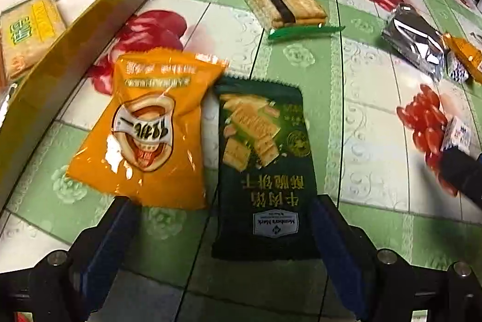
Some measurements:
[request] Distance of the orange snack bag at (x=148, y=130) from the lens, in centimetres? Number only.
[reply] 12.9
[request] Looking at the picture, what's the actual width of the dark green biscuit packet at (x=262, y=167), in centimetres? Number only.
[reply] 4.6
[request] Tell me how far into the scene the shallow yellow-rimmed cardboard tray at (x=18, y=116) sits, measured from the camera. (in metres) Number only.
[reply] 0.108
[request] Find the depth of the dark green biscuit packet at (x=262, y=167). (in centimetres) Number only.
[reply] 12.8
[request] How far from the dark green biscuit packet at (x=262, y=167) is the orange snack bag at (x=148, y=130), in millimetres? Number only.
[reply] 55
